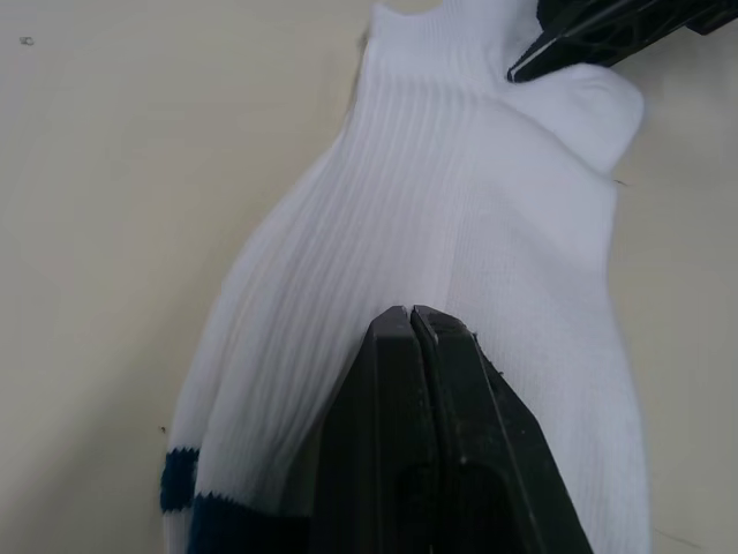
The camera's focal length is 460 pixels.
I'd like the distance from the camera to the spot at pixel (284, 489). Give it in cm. 7.2
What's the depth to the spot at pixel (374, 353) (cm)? 6.9
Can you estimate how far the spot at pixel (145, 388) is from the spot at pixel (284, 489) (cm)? 3.6
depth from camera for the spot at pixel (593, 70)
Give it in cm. 14.5
